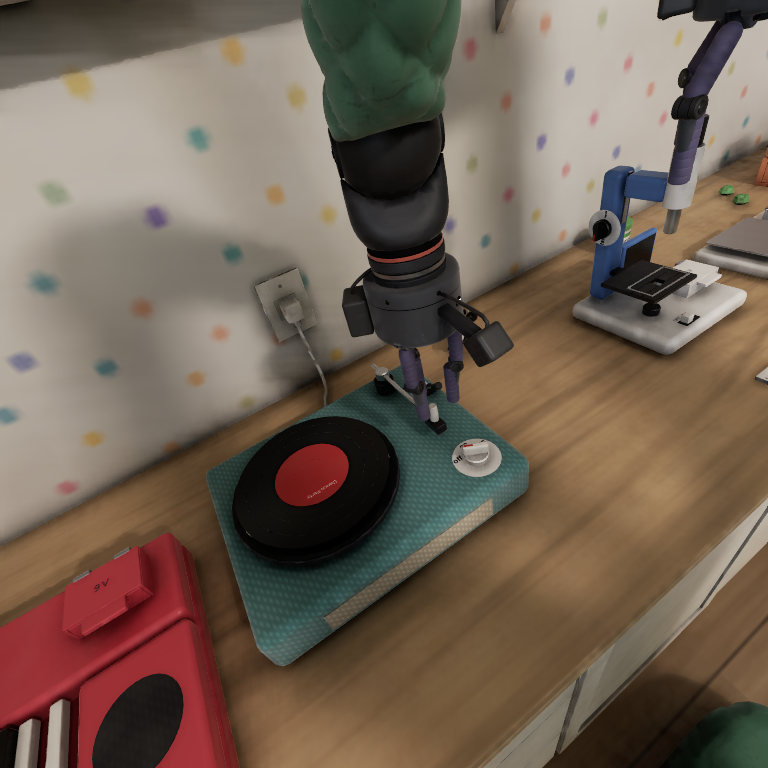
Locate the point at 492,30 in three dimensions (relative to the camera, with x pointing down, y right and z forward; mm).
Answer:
(-513, 157, 599)

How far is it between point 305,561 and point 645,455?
1.317ft

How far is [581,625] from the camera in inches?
14.54

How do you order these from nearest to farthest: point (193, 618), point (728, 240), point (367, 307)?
point (367, 307)
point (193, 618)
point (728, 240)

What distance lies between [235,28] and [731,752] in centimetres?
125.5

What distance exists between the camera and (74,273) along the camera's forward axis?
0.484 metres

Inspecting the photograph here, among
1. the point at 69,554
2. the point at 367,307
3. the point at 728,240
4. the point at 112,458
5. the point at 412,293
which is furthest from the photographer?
the point at 728,240

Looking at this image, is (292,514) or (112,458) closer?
(292,514)

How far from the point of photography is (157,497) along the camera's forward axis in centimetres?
59.4

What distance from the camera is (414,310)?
0.329 meters

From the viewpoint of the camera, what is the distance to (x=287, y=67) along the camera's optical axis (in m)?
0.495

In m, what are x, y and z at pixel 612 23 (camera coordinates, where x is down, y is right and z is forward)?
(-0.608, 0.385, 0.697)

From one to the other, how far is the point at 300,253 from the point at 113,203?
23.2 centimetres

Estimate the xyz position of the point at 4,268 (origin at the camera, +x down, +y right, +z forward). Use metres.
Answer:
(-0.126, -0.414, 0.450)

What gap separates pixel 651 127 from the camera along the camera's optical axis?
865 millimetres

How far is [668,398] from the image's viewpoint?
0.541 m

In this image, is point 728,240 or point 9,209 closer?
point 9,209

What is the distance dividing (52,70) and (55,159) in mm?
79

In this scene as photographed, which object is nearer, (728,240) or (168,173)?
(168,173)

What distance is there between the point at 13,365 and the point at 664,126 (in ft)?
4.049

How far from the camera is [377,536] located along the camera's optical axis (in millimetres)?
407

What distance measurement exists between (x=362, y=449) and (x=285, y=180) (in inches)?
14.67

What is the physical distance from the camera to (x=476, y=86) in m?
0.627
